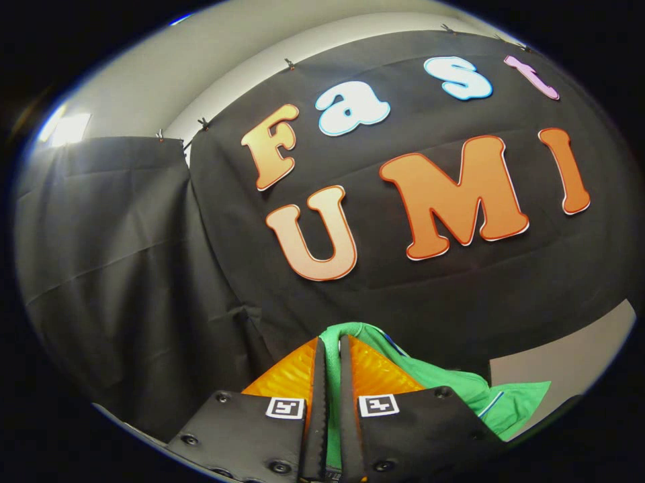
Question: Checking: how far is point (448, 368) from my camera right now (millimetres)? Format: JSON
Answer: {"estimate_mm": 568}

Question: Depth comparison between point (481, 357) and point (213, 213): which is farther? Format: JSON
Answer: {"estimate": "point (213, 213)"}

Question: From the camera's point of view, is point (216, 371) more than 260 mm away? Format: JSON
Answer: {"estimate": true}

